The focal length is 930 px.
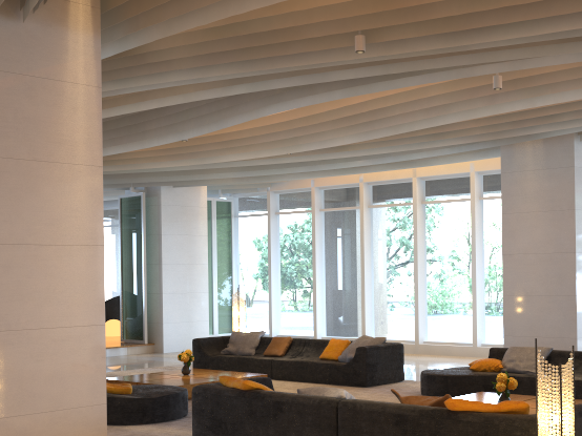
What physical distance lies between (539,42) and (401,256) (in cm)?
1098

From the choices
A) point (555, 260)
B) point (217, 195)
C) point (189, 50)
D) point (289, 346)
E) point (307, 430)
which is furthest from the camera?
point (217, 195)

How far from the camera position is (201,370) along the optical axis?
13.8 metres

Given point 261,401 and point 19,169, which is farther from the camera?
point 261,401

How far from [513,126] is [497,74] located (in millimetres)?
3314

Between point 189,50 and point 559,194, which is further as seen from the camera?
point 559,194

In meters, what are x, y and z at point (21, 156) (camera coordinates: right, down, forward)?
(-1.96, -0.45, 7.10)

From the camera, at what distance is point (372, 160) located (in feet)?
53.1

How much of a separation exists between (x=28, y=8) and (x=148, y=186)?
13104 mm

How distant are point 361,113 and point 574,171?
10.7 feet

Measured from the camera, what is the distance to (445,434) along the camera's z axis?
6.77 meters

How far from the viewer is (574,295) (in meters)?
13.2

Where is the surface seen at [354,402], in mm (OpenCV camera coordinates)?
(512, 1495, 7451)

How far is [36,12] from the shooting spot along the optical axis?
286 inches

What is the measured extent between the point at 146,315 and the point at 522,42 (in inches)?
539

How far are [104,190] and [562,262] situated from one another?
438 inches

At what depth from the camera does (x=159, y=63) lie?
9205mm

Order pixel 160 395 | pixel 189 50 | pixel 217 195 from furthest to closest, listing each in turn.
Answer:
pixel 217 195 → pixel 160 395 → pixel 189 50

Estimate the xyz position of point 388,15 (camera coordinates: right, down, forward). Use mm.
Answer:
(808, -1672, 7769)

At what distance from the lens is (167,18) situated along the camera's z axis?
24.0 feet

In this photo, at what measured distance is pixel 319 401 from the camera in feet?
25.3

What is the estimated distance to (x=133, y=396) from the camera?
33.9ft

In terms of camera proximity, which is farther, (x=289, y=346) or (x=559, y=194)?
(x=289, y=346)
